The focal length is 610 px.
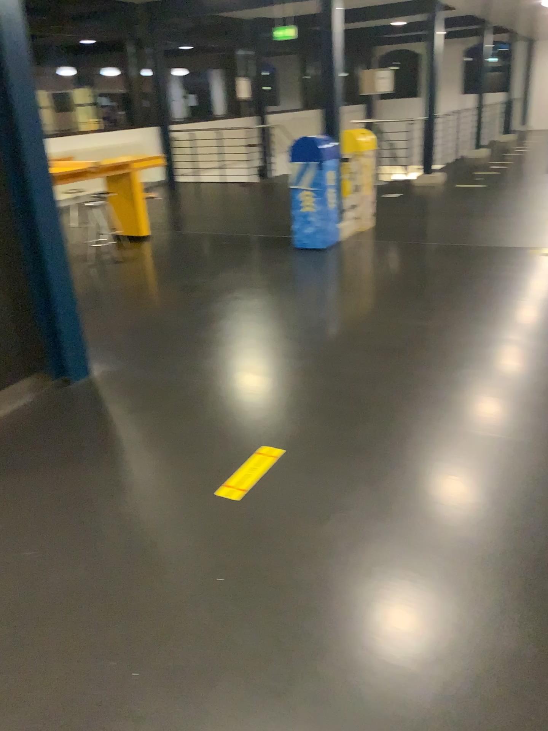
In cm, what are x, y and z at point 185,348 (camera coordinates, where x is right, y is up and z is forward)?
(-55, 6, 386)

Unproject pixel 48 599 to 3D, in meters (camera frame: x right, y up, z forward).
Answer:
(-0.71, -0.77, 1.92)

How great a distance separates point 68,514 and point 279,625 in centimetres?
100

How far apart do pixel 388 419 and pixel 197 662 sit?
151 centimetres

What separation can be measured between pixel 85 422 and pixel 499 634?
6.86 feet

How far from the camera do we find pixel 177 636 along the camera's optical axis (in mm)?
1758

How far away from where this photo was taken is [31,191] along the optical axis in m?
3.13

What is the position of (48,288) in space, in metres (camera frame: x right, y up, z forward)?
(-1.21, 0.37, 3.28)

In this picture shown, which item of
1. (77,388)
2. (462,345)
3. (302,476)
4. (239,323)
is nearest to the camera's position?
(302,476)

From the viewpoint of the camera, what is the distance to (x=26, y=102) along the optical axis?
3020mm

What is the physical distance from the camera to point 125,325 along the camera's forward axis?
14.2 feet

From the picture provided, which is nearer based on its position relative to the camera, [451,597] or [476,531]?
[451,597]

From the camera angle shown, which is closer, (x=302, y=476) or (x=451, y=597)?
(x=451, y=597)

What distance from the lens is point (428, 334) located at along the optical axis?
3.83 metres

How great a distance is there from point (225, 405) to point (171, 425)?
31 cm

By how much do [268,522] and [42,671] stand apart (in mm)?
860

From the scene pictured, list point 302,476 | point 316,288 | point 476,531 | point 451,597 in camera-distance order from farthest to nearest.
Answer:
point 316,288 → point 302,476 → point 476,531 → point 451,597

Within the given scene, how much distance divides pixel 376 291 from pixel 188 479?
267cm

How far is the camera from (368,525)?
217 cm

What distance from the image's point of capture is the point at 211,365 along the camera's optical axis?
358cm

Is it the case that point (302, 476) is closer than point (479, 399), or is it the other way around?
point (302, 476)

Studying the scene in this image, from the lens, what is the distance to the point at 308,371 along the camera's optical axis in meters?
3.42

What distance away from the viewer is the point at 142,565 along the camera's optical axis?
2041 millimetres
